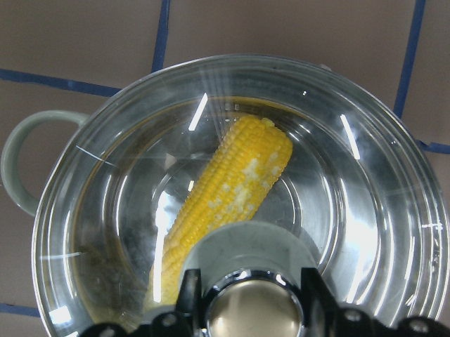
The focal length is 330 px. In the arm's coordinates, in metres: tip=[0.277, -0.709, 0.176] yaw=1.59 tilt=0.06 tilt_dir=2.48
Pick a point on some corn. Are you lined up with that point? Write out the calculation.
Corn: pixel (250, 159)
Where the gripper would land: (250, 286)
Offset right in the picture ≈ 0.009 m
Offset up in the picture ≈ 0.060 m
Picture right, in the arm's axes = (cos(yaw), sin(yaw)) = (cos(1.59), sin(1.59)) = (-0.019, 1.000)
Picture up, in the arm's axes = (-sin(yaw), cos(yaw)) = (-1.000, -0.019)
Move = offset right × picture right + offset up × picture up = 0.009 × (-0.019, 1.000) + 0.060 × (-1.000, -0.019) = (-0.060, 0.008) m
Target = tip + move = (0.277, -0.709) + (-0.060, 0.008) = (0.217, -0.701) m
Distance to move = √((-0.060)² + 0.008²) = 0.061 m
Lined up (within 0.02 m)? 0.061 ≥ 0.02, so no
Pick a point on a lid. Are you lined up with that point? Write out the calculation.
Lid: pixel (144, 161)
Where the gripper would land: (250, 286)
Offset right in the picture ≈ -0.075 m
Offset up in the picture ≈ 0.058 m
Picture right, in the arm's axes = (cos(yaw), sin(yaw)) = (cos(1.59), sin(1.59)) = (-0.019, 1.000)
Picture up, in the arm's axes = (-sin(yaw), cos(yaw)) = (-1.000, -0.019)
Move = offset right × picture right + offset up × picture up = -0.075 × (-0.019, 1.000) + 0.058 × (-1.000, -0.019) = (-0.057, -0.076) m
Target = tip + move = (0.277, -0.709) + (-0.057, -0.076) = (0.220, -0.785) m
Distance to move = √((-0.057)² + (-0.076)²) = 0.095 m
Lined up (within 0.02 m)? 0.095 ≥ 0.02, so no
